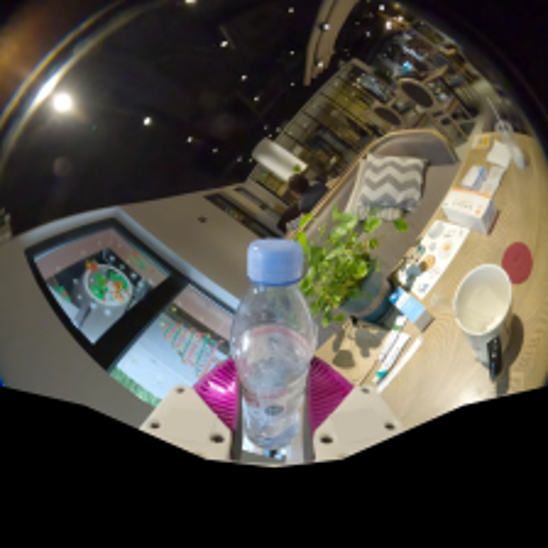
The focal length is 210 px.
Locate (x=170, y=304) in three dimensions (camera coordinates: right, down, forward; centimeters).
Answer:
(-76.3, 23.0, 140.6)

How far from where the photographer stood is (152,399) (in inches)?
30.30

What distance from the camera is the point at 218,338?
1.497m

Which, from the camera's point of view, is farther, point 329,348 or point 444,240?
point 329,348

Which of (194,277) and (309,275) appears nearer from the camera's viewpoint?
(309,275)

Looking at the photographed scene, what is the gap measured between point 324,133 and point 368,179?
5.172 metres

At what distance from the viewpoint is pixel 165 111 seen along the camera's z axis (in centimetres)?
164.1

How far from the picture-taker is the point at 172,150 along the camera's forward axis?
223.5 cm

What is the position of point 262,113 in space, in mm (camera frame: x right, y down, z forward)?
(-283, -3631, 3866)

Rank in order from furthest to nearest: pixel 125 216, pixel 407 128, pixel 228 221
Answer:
pixel 228 221 > pixel 407 128 > pixel 125 216

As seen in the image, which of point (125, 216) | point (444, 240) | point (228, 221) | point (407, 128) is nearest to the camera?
point (444, 240)

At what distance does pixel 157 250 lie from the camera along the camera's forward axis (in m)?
1.730

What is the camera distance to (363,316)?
473 mm

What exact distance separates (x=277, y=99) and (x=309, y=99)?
1.055 meters

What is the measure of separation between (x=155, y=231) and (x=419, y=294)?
207.4cm

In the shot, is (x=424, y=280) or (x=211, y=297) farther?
(x=211, y=297)

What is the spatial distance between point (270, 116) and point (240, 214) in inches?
107.69

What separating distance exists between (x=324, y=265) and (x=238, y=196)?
5042 mm

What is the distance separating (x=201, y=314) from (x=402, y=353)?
4.889ft

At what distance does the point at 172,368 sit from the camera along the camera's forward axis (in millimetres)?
1023

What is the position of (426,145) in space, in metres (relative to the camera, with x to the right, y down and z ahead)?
(0.897, -0.753, 0.830)

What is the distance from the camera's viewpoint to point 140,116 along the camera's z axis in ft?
4.334

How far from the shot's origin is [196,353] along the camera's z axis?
4.078ft
